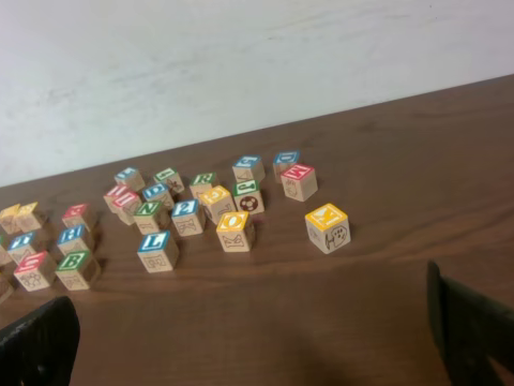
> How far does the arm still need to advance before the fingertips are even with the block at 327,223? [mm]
209 millimetres
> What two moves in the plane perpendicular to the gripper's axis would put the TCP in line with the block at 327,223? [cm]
7.7 centimetres to the right; 8.9 centimetres down
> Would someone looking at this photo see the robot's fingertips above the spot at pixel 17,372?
yes
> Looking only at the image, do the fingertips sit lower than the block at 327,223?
yes
